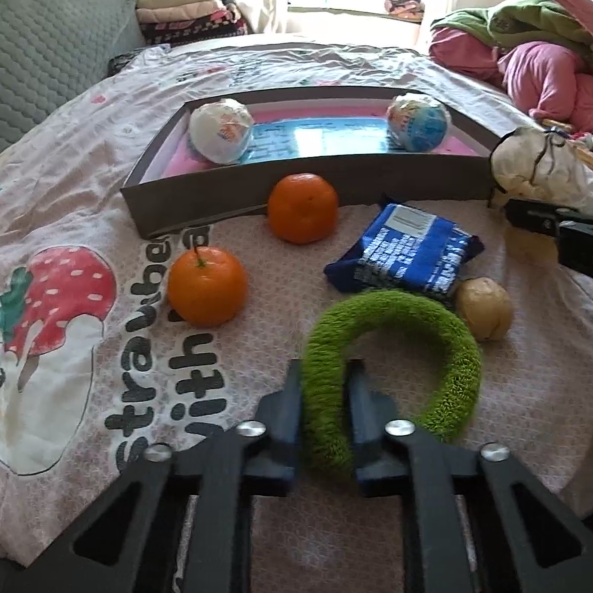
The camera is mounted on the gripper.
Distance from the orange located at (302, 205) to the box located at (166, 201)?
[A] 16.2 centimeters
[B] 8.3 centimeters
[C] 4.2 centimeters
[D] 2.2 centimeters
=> B
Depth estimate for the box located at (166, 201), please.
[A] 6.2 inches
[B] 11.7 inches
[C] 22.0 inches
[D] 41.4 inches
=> A
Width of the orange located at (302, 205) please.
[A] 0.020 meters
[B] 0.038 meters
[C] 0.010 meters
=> B
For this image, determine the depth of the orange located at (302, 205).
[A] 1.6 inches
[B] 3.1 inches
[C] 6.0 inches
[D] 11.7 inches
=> C
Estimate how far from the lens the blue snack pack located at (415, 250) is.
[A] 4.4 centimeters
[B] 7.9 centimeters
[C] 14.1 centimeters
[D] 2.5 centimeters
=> C
